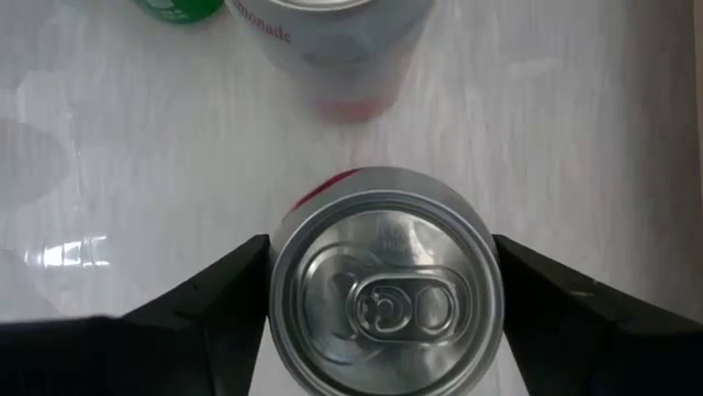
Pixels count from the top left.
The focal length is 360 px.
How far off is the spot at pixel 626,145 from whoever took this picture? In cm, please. I'd say 20.7 cm.
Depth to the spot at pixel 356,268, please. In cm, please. The spot at pixel 356,268 sits about 9.4 cm away.
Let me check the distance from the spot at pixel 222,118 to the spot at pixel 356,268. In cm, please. Around 15.7 cm, point to point.
